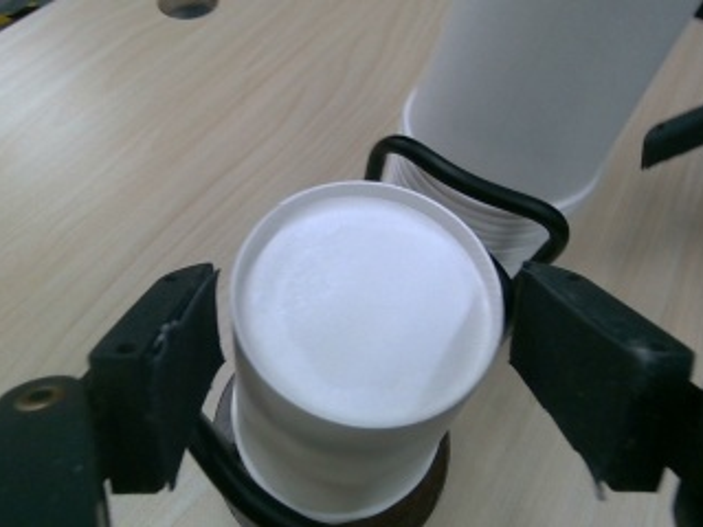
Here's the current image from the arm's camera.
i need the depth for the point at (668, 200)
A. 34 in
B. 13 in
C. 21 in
B. 13 in
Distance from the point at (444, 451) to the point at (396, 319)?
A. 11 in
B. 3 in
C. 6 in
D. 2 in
C. 6 in
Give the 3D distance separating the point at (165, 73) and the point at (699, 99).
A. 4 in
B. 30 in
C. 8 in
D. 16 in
D. 16 in
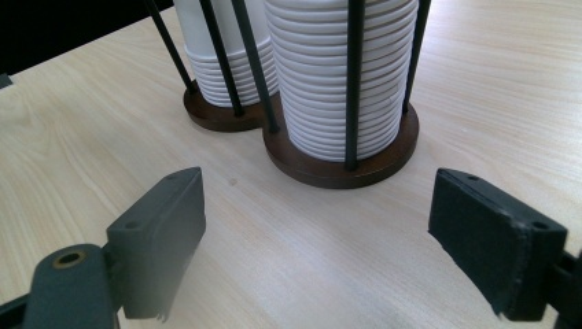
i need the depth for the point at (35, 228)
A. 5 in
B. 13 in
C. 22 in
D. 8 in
D. 8 in
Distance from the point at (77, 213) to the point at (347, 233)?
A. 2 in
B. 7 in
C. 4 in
B. 7 in
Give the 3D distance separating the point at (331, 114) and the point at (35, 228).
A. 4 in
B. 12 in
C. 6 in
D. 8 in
D. 8 in
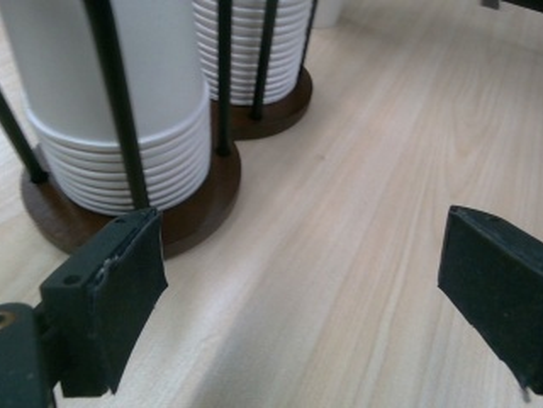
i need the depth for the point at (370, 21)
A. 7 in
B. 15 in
B. 15 in
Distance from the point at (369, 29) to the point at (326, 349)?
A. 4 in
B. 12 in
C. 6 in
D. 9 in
B. 12 in
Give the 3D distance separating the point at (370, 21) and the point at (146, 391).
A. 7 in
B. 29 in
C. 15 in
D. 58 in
C. 15 in
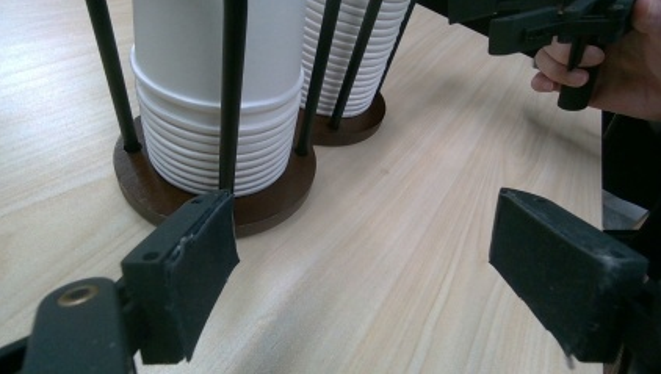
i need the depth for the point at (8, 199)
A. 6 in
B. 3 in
A. 6 in
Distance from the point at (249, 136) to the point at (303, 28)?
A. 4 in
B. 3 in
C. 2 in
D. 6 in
C. 2 in
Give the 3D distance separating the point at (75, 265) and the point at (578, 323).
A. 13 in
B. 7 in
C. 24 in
B. 7 in
